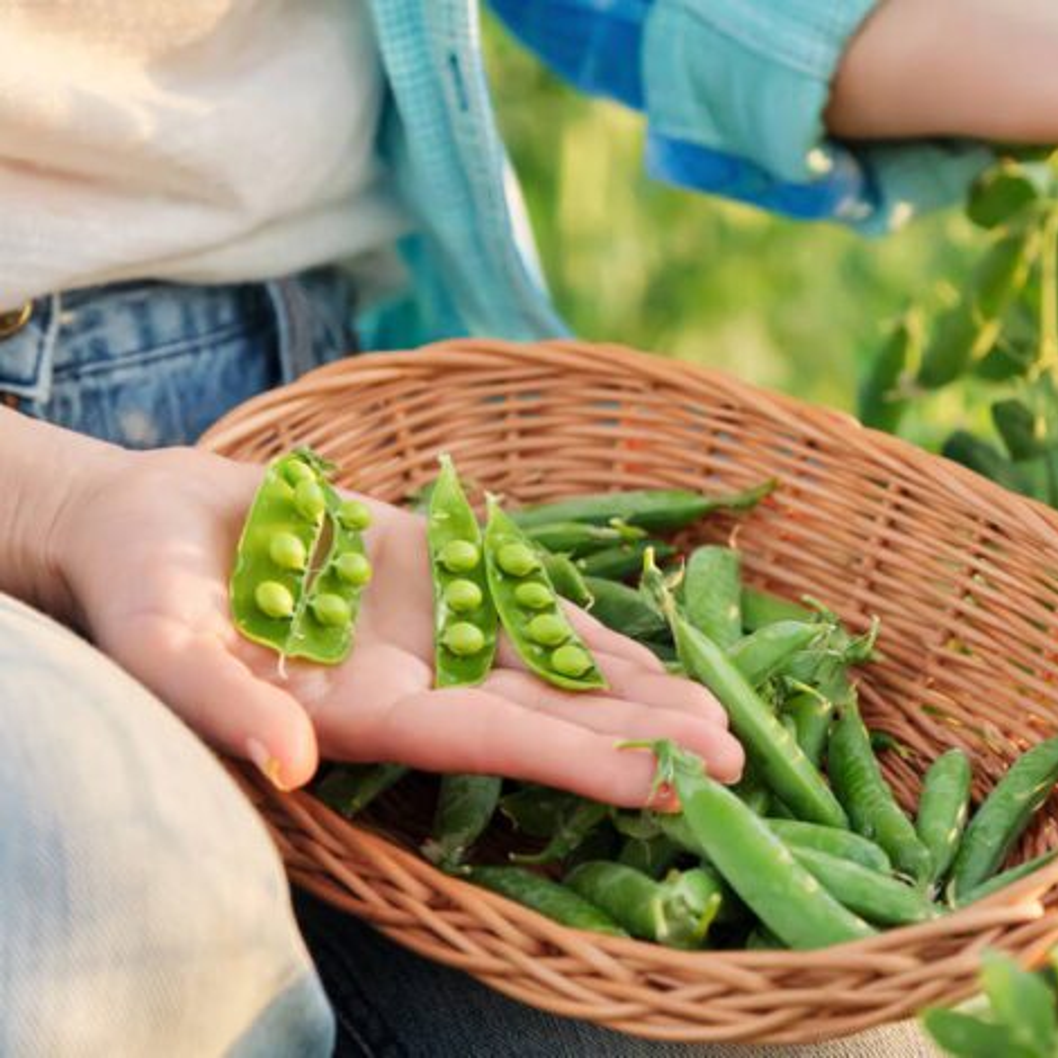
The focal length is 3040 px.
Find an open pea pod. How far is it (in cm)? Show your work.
Pixel: (278, 550)
Edges: (257, 642), (300, 453)
Size in pixels = √((300 - 257)² + (642 - 453)²) = 194 px
Real size ≈ 5.0 cm
Depth = focal length · real size / size in pixels = 3040 · 5.0 / 194 = 78.4 cm
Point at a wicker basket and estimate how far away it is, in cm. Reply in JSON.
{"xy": [852, 550], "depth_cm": 90.2}
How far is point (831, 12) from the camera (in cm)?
96.5
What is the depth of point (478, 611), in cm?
79.4
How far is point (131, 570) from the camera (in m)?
0.75
